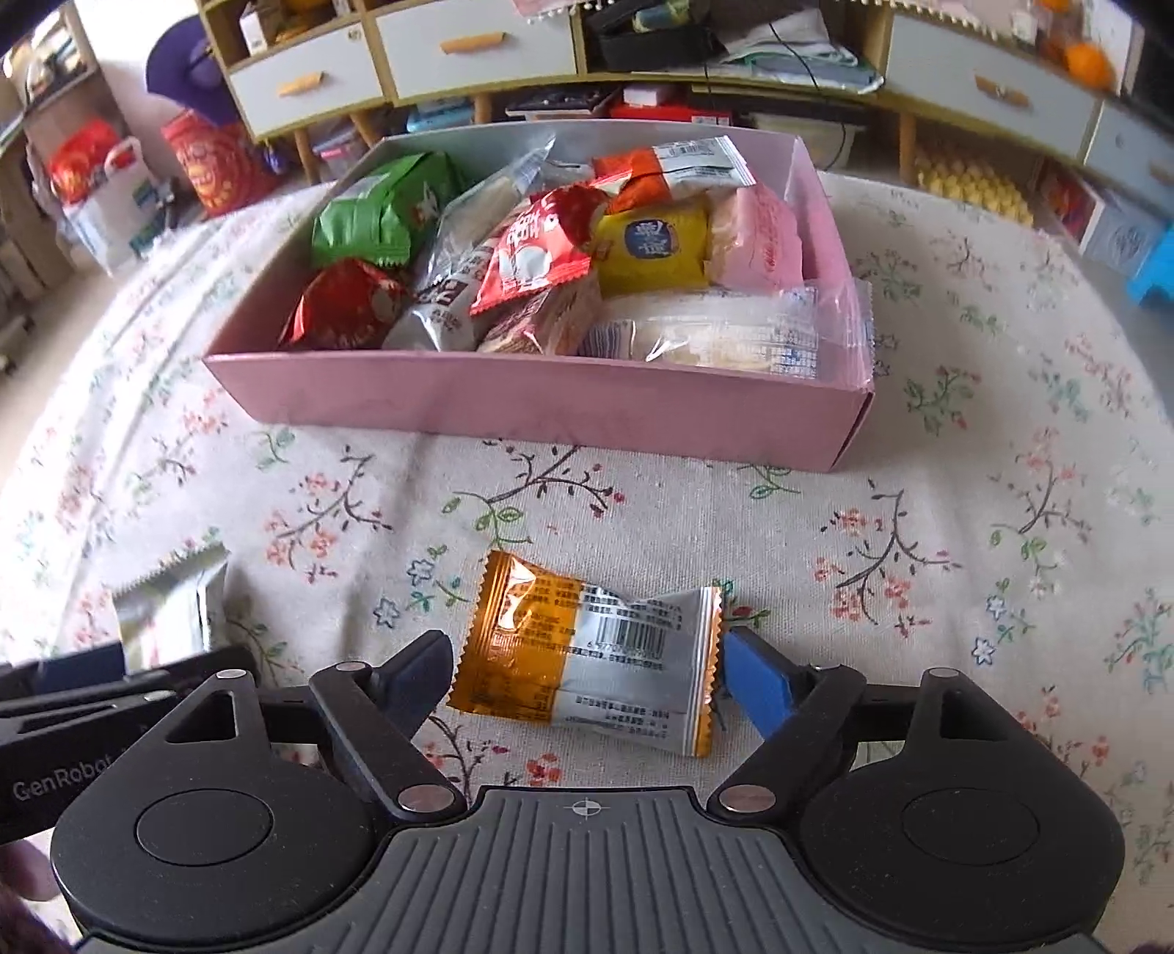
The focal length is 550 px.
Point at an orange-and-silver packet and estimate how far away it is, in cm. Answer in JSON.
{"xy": [556, 650], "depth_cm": 13.0}
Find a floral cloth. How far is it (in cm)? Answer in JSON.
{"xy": [992, 528], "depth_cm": 16.4}
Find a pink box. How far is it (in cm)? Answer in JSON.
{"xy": [629, 405], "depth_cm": 17.0}
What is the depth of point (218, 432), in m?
0.219
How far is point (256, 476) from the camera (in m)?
0.203
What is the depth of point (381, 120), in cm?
89.1
